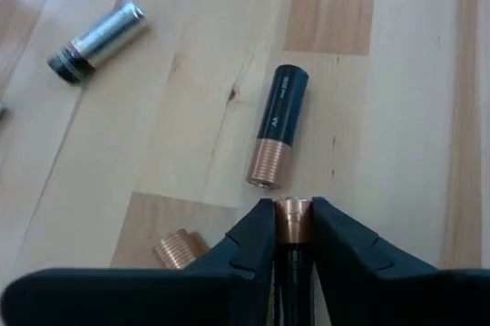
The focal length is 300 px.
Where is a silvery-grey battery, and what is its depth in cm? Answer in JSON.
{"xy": [76, 62], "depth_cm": 12.4}
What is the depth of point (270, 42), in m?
0.116
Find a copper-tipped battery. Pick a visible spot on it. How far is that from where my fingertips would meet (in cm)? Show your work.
Where the fingertips would meet: pixel (292, 218), depth ≈ 11.0 cm
Copper-tipped battery: pixel (272, 152), depth ≈ 9.9 cm
Forward = object depth - fingertip depth = 9.9 - 11.0 = -1.1 cm
Right of the fingertips ≈ -0.8 cm
Down from the fingertips ≈ -2.4 cm
Straight-line distance = sqrt(forward^2 + right^2 + down^2) = sqrt((-1.1)^2 + (-0.8)^2 + (-2.4)^2) = 2.8 cm
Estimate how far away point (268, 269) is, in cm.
8.1
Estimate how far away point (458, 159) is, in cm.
9.6
